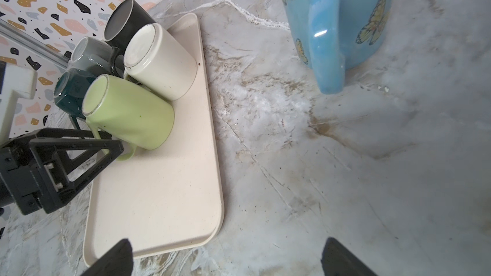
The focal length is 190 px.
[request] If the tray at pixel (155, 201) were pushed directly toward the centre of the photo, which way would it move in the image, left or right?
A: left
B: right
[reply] B
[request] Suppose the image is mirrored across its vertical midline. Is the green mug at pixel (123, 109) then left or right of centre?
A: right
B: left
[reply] A
